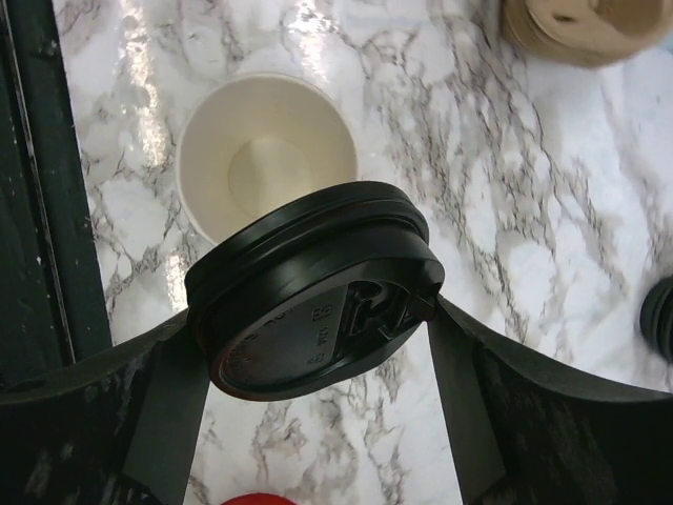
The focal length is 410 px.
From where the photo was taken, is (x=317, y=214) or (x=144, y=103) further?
(x=144, y=103)

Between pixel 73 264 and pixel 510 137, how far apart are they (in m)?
0.34

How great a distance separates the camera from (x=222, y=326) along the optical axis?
0.10 meters

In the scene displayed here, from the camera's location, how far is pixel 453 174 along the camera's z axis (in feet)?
1.06

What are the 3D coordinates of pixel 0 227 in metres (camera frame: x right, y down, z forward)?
(-0.234, -0.019, 0.282)

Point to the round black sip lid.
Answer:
(315, 300)

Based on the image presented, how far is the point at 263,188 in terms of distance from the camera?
30.4 centimetres

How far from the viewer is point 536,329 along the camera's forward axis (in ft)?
1.16

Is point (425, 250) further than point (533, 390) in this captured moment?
Yes

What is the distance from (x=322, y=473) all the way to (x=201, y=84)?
0.32 meters

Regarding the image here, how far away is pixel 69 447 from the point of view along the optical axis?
66 millimetres

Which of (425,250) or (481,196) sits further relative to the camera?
(481,196)

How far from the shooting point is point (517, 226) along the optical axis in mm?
338

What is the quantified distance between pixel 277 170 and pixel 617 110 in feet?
0.93

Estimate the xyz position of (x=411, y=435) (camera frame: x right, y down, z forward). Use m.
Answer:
(0.061, 0.153, 0.348)

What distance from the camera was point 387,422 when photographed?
34.4cm

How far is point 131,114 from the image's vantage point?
0.931ft

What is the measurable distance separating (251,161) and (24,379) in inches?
8.98
